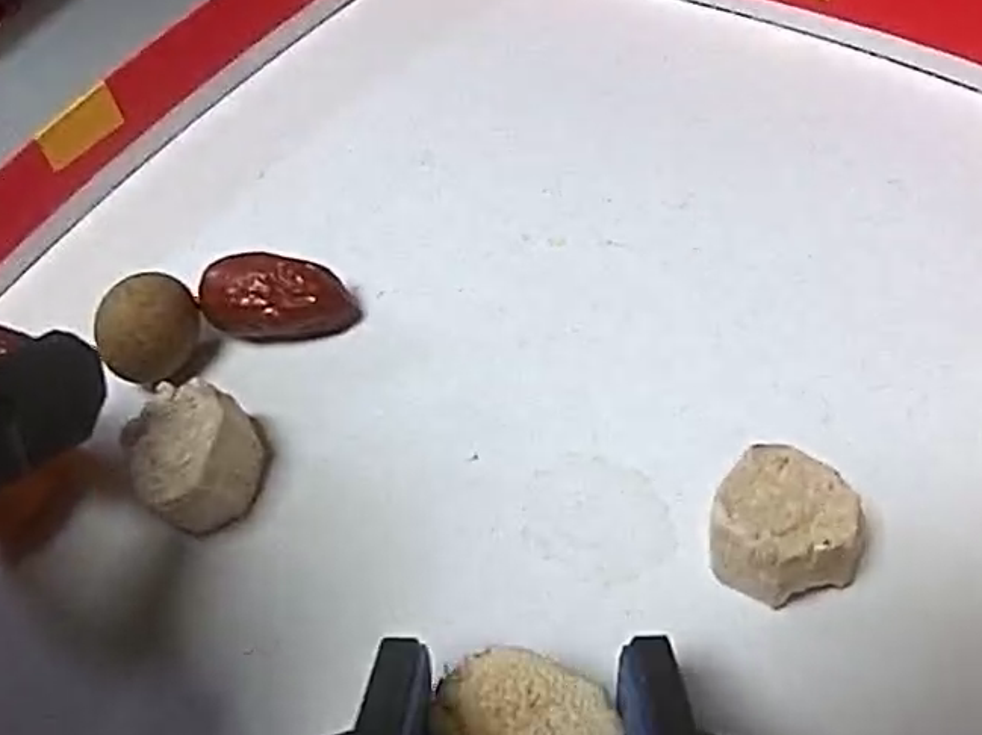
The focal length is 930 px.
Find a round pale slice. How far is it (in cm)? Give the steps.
Position in the image: (195, 458)
Edge pixels: (153, 511), (238, 406)
Apparent size = sqrt((238 - 153)^2 + (511 - 406)^2) = 135 px
True size: about 2.3 cm
Distance from the camera = focal length * true size / apparent size = 930 * 2.3 / 135 = 15.8 cm
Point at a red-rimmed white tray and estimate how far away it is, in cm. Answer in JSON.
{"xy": [658, 186], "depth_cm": 18.6}
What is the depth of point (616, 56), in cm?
21.6
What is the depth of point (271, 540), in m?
0.156
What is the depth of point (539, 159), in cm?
19.9
